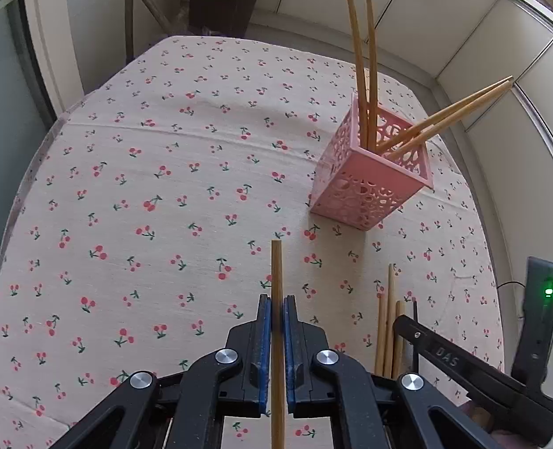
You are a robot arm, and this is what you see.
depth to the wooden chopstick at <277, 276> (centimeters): 13.0
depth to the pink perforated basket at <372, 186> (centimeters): 21.4
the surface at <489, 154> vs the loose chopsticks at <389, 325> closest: loose chopsticks at <389, 325>
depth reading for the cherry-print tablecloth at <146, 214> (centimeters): 22.4
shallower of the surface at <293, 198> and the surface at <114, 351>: surface at <114, 351>
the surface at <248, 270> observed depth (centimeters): 22.8
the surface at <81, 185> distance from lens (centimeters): 21.6
